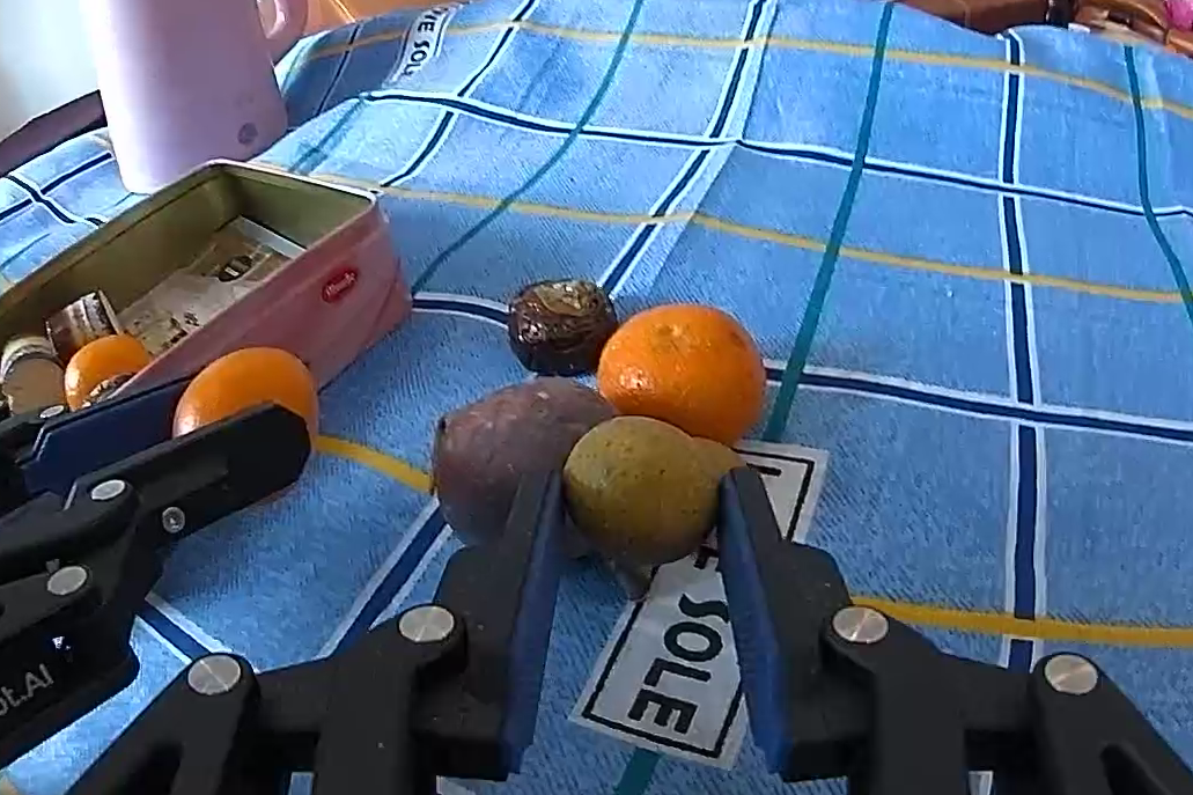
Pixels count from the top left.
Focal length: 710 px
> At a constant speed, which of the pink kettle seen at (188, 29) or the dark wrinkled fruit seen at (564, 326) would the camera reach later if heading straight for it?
the pink kettle
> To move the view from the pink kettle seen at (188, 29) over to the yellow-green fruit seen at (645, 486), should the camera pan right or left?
right
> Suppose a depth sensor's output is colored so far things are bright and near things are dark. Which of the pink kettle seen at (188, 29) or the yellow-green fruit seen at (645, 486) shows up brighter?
the pink kettle
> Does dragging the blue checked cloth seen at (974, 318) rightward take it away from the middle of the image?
yes
